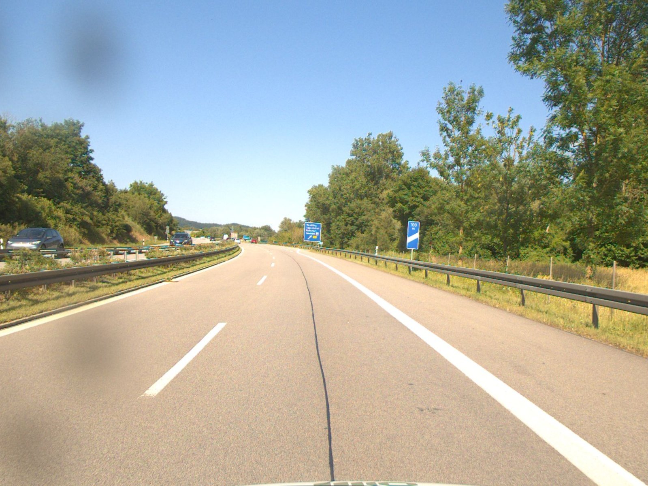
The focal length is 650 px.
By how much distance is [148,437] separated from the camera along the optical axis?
17.2 feet

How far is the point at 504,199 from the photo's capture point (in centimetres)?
3651

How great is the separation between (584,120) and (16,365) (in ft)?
79.6

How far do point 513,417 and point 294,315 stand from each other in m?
8.23

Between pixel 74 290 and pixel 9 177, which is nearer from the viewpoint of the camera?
pixel 74 290

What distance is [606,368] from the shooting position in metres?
7.85

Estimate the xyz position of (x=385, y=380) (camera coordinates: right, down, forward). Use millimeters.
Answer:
(679, 1448, 7194)

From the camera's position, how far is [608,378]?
7302 mm

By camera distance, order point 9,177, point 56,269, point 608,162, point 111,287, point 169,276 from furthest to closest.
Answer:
point 9,177, point 169,276, point 608,162, point 111,287, point 56,269

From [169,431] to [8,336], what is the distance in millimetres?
6535

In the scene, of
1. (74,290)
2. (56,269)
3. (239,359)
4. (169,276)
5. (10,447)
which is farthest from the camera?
(169,276)

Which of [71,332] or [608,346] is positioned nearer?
[608,346]

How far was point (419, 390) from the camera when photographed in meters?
6.86

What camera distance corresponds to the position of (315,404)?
6.17 metres

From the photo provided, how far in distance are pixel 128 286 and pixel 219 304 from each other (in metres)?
5.57

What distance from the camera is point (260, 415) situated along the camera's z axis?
577 cm

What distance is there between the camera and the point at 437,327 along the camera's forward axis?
11674 millimetres

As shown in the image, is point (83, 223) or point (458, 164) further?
point (83, 223)

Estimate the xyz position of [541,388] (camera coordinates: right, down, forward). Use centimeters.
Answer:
(227, 145, 682)

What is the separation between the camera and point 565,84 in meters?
26.3

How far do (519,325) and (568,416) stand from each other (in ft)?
21.5

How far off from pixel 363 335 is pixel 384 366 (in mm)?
2675

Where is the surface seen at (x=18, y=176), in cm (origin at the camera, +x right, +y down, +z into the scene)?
(-3141, -653, 6766)
